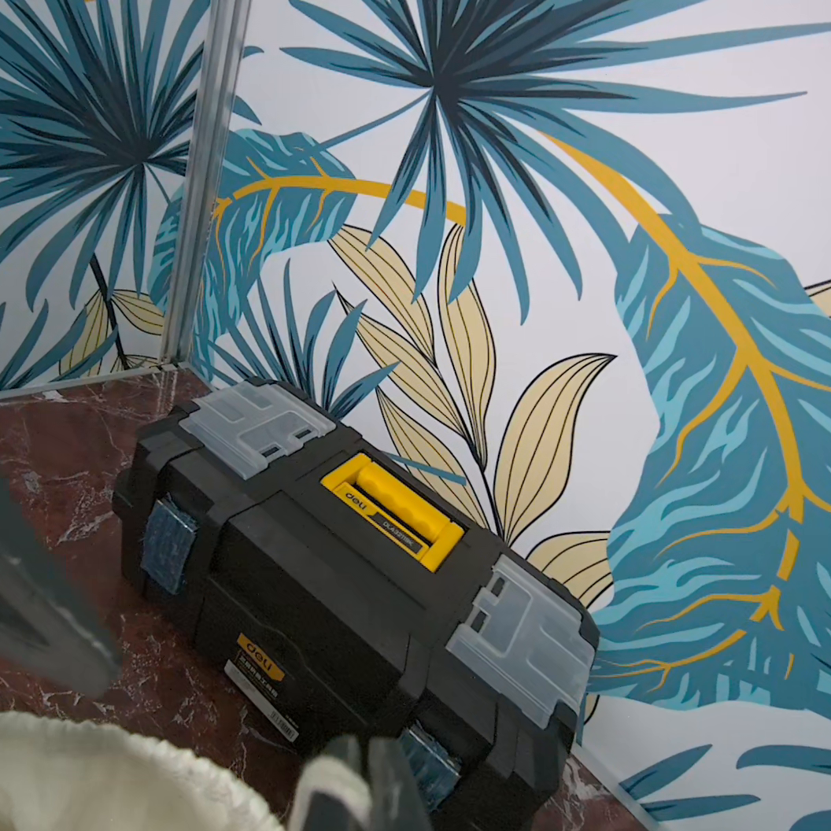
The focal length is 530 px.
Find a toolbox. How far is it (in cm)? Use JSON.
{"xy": [377, 621], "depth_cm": 37.7}
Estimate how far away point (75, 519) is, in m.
0.56
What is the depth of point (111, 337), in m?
0.80
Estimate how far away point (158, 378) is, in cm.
79.7
